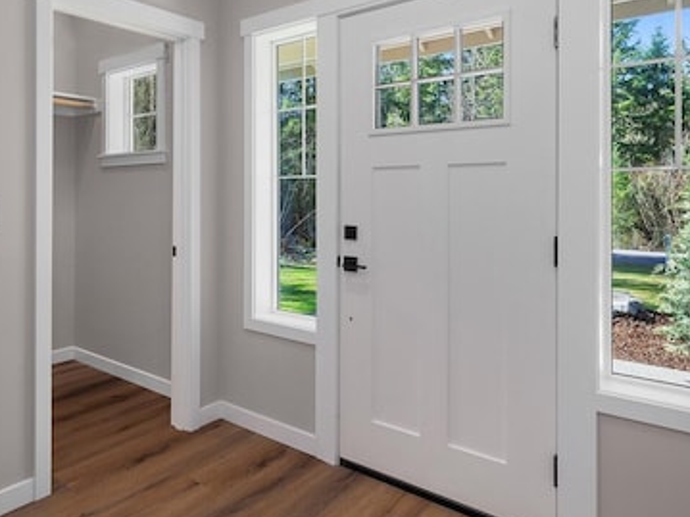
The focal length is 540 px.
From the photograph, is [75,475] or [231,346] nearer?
[75,475]

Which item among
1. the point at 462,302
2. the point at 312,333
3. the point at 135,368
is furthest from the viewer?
the point at 135,368

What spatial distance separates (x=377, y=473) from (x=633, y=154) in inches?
66.3

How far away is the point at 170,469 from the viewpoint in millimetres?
2545

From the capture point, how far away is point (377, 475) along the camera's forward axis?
256 centimetres

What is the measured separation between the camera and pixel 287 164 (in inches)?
113

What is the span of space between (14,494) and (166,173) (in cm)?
186

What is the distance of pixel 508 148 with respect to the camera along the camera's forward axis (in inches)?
81.7

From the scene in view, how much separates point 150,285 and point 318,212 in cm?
144

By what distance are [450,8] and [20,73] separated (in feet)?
5.82

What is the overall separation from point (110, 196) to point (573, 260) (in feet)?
9.67

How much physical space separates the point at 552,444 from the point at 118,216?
2.88 m

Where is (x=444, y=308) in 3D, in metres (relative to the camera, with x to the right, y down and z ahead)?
(0.39, 0.19, 2.29)

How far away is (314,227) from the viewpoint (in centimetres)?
282

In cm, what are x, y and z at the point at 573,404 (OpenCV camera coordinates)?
(78, 49, 203)

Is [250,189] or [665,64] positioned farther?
[250,189]

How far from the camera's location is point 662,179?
2.01 metres

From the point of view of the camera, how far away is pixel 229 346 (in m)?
3.06

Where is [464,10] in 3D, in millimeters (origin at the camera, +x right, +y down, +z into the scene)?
(470, -998, 2131)

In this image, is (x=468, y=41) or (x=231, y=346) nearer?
(x=468, y=41)

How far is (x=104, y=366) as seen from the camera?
12.4 feet

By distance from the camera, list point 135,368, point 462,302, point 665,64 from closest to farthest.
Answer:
1. point 665,64
2. point 462,302
3. point 135,368

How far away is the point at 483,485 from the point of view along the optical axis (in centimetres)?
227
